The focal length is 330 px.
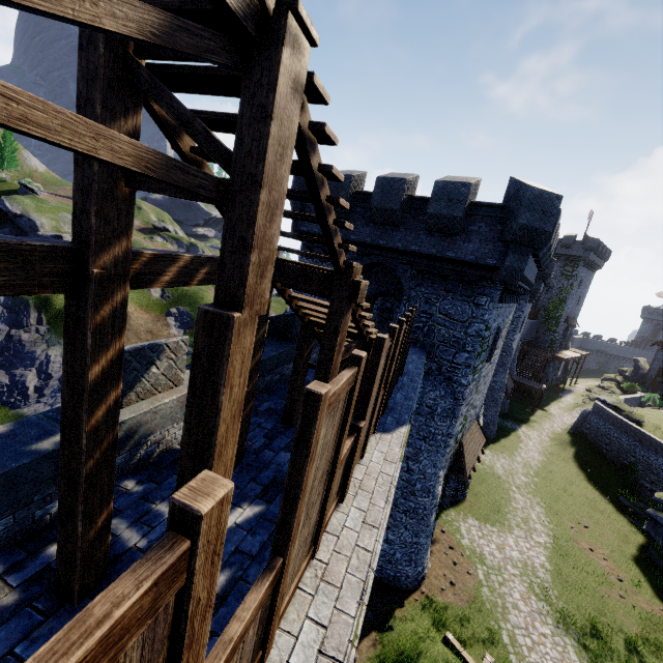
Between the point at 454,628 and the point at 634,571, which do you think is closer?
the point at 454,628

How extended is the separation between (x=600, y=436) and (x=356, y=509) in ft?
122

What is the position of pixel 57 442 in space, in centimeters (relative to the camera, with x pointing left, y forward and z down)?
(346, 419, 141)

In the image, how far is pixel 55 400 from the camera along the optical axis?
2684 cm

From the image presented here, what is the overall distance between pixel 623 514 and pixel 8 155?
299 ft

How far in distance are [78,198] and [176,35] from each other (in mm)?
1655

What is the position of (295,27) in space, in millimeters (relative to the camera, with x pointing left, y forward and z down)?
(214, 1985, -1821)

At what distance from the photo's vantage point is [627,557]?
19750 millimetres

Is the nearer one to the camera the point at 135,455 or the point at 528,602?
the point at 135,455

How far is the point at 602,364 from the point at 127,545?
332 feet

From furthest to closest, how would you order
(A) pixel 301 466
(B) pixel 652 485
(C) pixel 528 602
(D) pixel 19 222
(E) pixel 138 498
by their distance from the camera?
1. (D) pixel 19 222
2. (B) pixel 652 485
3. (C) pixel 528 602
4. (E) pixel 138 498
5. (A) pixel 301 466

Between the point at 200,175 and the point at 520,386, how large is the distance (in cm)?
5715

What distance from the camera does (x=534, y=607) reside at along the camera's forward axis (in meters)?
15.3

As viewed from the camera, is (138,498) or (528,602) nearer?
(138,498)

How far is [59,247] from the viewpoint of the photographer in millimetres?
2510

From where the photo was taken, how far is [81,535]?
3254mm

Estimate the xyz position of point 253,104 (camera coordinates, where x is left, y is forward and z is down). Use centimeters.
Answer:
(48, 202, -138)

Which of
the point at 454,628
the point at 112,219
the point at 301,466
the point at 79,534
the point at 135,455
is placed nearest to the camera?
the point at 301,466

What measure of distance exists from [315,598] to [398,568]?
14.2 m

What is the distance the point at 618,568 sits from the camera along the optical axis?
18.8 m

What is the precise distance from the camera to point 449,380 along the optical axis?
44.9ft

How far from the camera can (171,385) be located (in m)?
6.10

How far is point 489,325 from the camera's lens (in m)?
13.2
